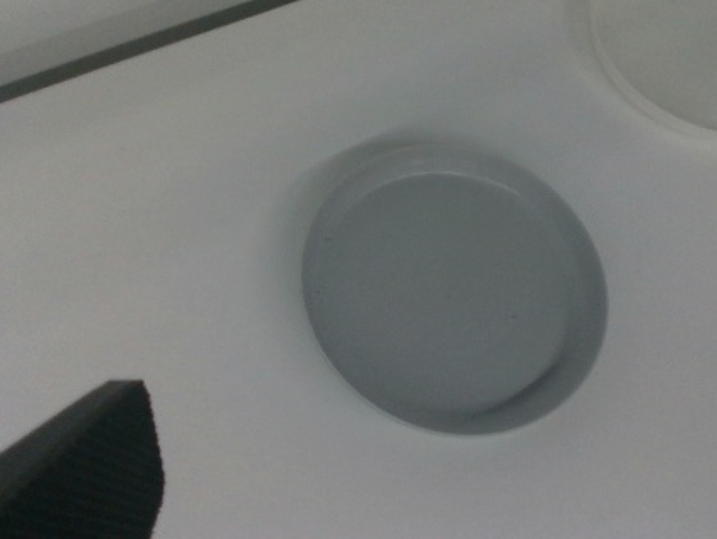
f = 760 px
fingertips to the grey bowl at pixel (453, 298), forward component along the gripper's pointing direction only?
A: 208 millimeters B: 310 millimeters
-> B: 310 millimeters
